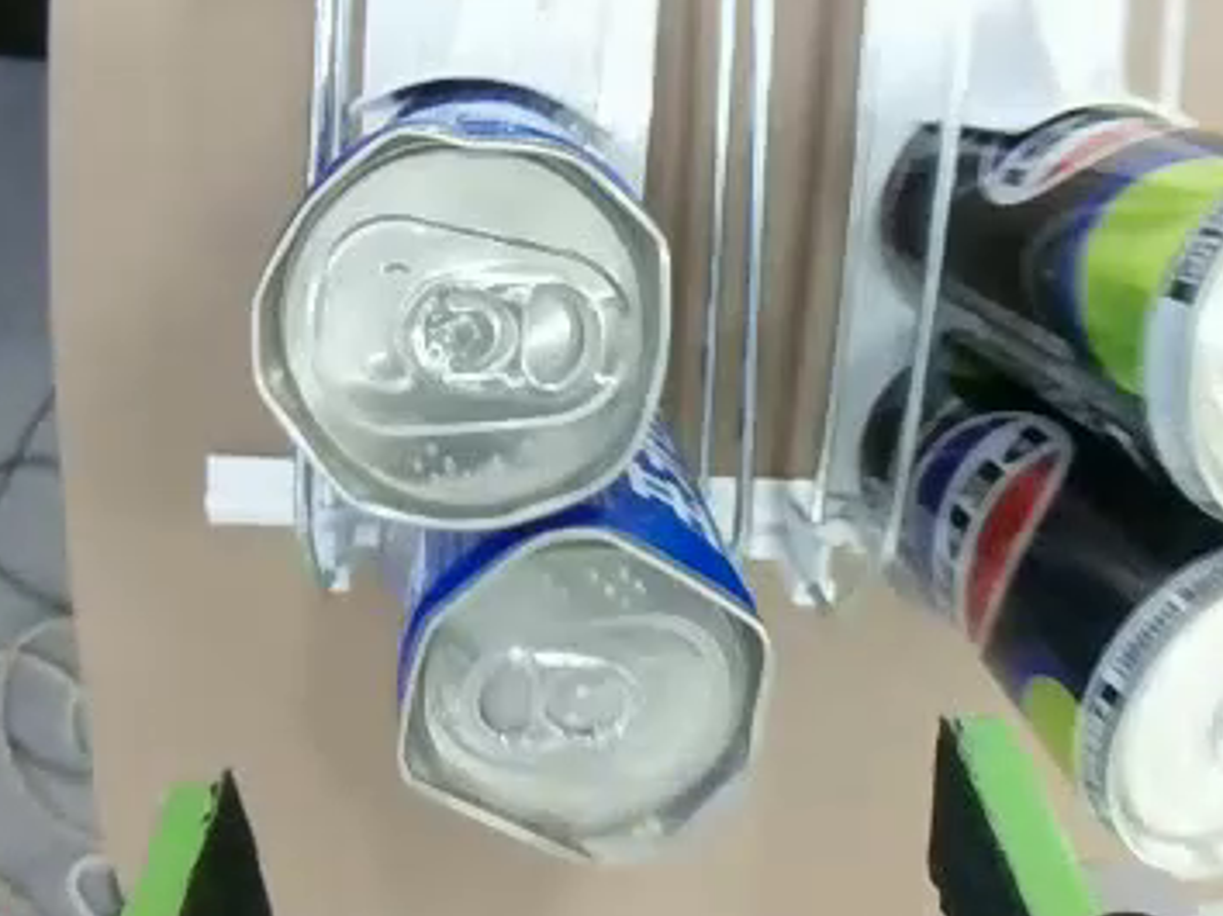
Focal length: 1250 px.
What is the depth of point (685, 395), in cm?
30.0
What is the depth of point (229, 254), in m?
0.284
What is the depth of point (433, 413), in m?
0.150
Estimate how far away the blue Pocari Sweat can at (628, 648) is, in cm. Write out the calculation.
Physical span ≈ 5.0 cm
Endpoints: (403, 737), (750, 600)
Apparent span = √((750 - 403)² + (737 - 600)²) = 373 px
Depth = focal length · physical span / apparent span = 1250 · 5.0 / 373 = 16.8 cm
